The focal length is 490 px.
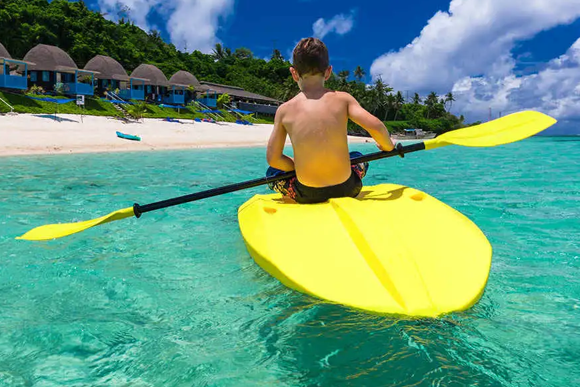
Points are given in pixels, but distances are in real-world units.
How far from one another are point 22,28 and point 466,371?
58907 mm

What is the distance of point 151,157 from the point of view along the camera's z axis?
23118mm

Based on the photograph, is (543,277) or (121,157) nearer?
(543,277)

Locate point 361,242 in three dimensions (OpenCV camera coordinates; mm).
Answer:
(494, 332, 3633)

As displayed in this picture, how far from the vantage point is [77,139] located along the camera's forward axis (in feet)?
87.0

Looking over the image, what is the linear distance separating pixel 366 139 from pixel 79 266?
180 ft

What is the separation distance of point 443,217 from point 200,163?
58.3 feet

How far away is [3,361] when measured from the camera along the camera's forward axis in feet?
10.8

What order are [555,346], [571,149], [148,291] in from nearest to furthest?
[555,346]
[148,291]
[571,149]

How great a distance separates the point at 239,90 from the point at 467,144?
6597cm

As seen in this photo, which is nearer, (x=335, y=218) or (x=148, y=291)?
(x=335, y=218)

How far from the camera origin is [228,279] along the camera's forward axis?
5093 mm

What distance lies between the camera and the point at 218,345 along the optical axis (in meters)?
3.55

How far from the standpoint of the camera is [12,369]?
319 cm

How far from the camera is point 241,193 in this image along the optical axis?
40.6 feet

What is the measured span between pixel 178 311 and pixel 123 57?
65873 mm

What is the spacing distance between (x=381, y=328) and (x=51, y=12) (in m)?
66.6

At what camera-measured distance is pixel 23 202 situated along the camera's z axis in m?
9.31

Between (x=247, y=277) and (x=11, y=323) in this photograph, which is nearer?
(x=11, y=323)

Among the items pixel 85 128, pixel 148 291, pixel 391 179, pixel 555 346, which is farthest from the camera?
pixel 85 128

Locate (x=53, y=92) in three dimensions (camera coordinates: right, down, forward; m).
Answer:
(-21.78, -9.37, 43.39)

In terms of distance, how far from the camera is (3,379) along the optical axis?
3.06 m

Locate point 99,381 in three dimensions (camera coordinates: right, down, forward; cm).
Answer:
(-118, 113, 307)
